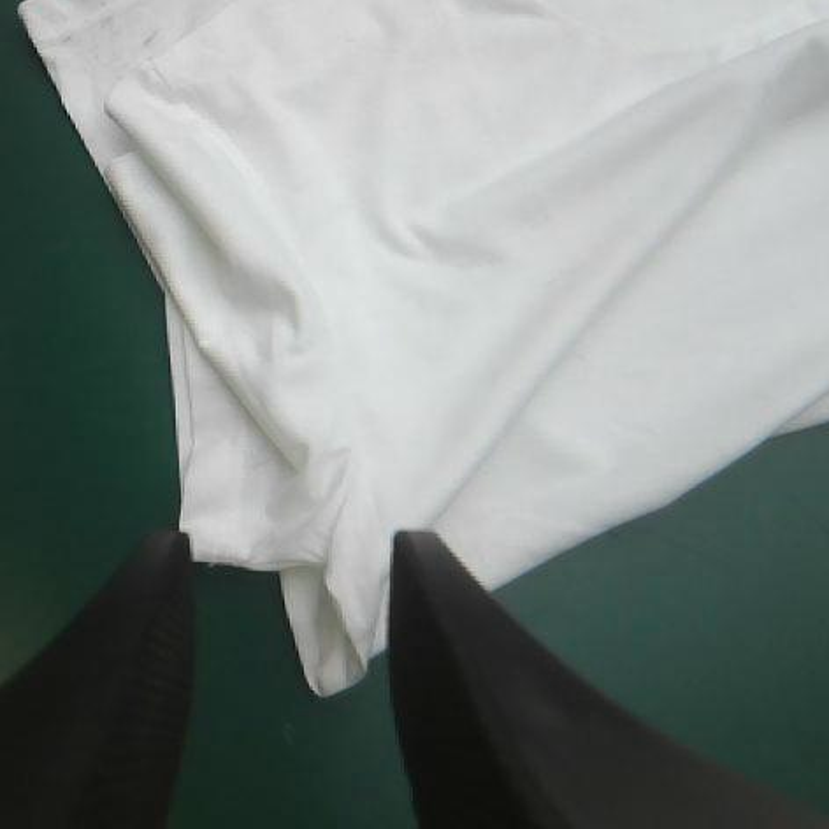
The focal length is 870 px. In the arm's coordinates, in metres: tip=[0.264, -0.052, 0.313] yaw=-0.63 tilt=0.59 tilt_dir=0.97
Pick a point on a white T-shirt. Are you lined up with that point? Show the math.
White T-shirt: pixel (499, 250)
Going straight down, the gripper lands at: (307, 573)
Error right in the picture ≈ 0.085 m
Error up in the picture ≈ 0.130 m
Picture right, in the arm's axes = (cos(yaw), sin(yaw)) = (cos(-0.63), sin(-0.63)) = (0.808, -0.589)
Picture up, in the arm's axes = (-sin(yaw), cos(yaw)) = (0.589, 0.808)
Move = error right × picture right + error up × picture up = 0.085 × (0.808, -0.589) + 0.130 × (0.589, 0.808) = (0.145, 0.055) m
Target = tip + move = (0.264, -0.052) + (0.145, 0.055) = (0.409, 0.003) m
Distance to move = √(0.145² + 0.055²) = 0.155 m
Lined up (within 0.02 m)? 0.155 ≥ 0.02, so no
